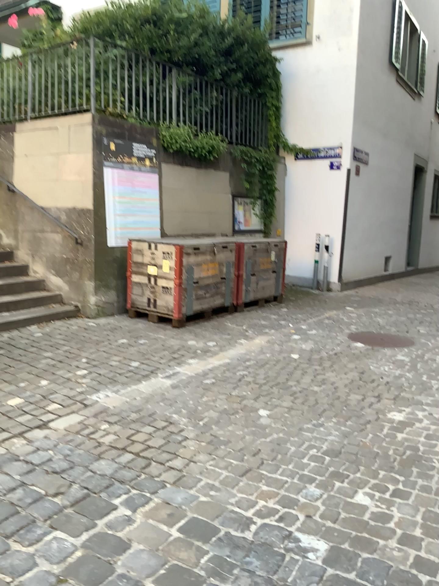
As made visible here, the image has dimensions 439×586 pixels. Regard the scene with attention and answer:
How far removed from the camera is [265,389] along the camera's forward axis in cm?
356

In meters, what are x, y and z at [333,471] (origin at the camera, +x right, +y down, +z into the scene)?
(0.57, 0.91, 2.39)

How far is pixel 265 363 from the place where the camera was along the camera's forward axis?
13.7 feet

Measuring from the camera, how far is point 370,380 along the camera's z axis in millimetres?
3754

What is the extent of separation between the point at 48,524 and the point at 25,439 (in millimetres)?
842

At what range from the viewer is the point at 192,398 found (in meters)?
3.37

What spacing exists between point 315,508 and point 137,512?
0.76m

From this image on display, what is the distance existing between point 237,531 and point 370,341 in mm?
3303

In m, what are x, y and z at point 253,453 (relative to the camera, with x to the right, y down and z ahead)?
(0.19, 0.88, 2.58)

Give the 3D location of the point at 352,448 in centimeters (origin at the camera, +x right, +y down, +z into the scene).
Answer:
(72, 88, 263)

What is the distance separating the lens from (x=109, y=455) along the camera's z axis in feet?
8.38

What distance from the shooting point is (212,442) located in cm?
271

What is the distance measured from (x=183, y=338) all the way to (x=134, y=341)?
19.7 inches

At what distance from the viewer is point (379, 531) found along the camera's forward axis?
6.31ft

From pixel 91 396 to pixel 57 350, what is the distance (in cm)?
109

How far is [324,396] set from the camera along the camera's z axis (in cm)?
342

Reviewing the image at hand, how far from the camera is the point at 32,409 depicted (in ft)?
10.2
